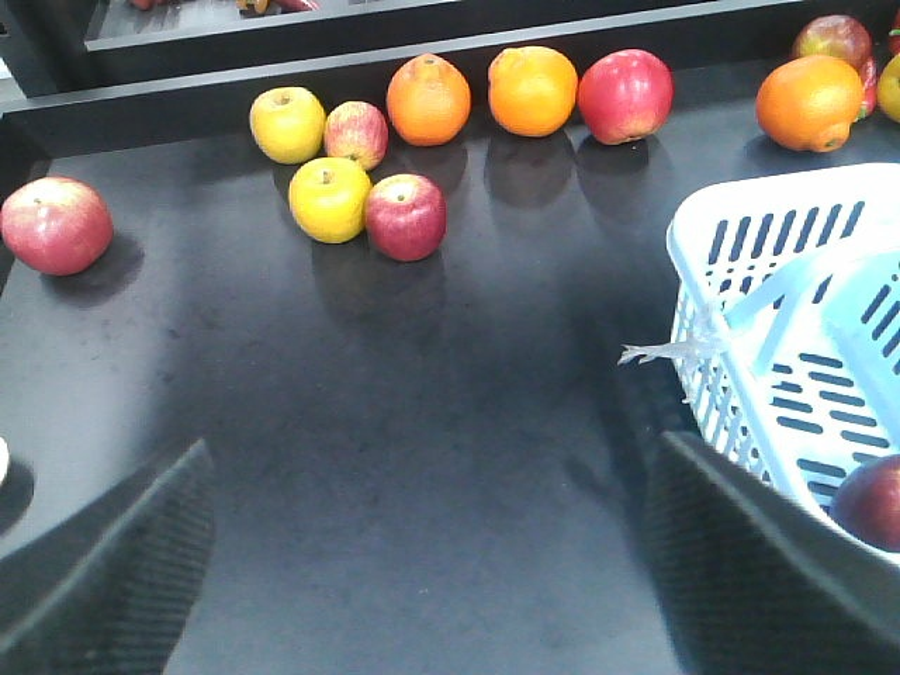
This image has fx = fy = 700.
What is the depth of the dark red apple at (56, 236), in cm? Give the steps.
True size: about 8.8 cm
Edge pixels: (56, 177), (56, 274)
Apparent size = 274 - 177 = 97 px
Distance = focal length * true size / apparent size = 700 * 8.8 / 97 = 63.5 cm
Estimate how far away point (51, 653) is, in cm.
7.1
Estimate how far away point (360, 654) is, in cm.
44.3
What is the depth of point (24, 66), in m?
0.74
